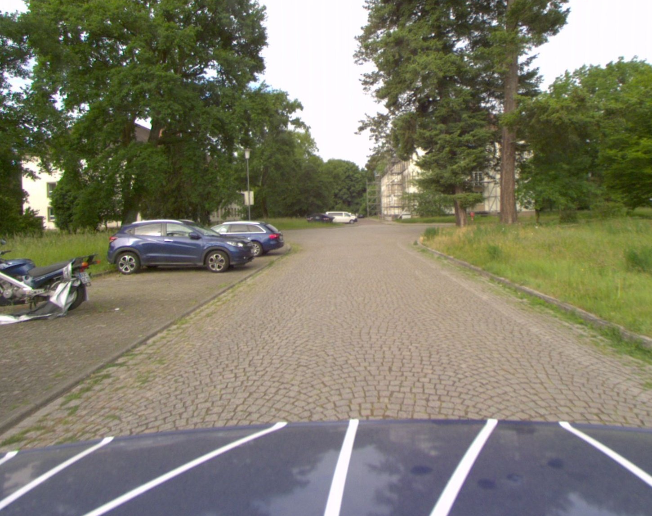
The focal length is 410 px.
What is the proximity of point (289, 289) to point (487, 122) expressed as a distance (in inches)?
878

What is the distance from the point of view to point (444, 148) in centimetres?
2239

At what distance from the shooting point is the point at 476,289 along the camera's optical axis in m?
8.95

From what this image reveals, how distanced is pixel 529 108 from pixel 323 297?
1417 cm

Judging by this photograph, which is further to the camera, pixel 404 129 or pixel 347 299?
pixel 404 129

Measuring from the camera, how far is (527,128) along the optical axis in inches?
797

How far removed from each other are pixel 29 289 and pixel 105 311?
1.39 m

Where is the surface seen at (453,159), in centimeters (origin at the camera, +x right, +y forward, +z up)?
(754, 2311, 576)

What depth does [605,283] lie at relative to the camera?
7281 millimetres

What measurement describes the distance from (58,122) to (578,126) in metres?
26.4

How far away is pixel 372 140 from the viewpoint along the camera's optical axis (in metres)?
27.2

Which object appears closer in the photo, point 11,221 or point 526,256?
point 526,256

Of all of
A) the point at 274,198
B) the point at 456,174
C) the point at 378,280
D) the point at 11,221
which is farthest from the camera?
the point at 274,198

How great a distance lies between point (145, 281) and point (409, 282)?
7457 mm

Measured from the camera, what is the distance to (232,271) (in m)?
13.5

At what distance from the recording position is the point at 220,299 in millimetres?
9176

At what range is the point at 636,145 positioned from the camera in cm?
2931

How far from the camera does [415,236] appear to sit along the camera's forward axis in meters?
27.0

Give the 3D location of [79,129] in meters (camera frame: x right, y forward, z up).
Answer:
(-19.31, 32.97, 10.23)

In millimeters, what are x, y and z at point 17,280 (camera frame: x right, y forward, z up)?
(-5116, 7329, -340)

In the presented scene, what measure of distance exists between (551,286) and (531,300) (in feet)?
2.61

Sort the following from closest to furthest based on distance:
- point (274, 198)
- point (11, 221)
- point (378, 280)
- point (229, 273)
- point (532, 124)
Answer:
point (378, 280), point (229, 273), point (532, 124), point (11, 221), point (274, 198)

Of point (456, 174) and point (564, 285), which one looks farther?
point (456, 174)
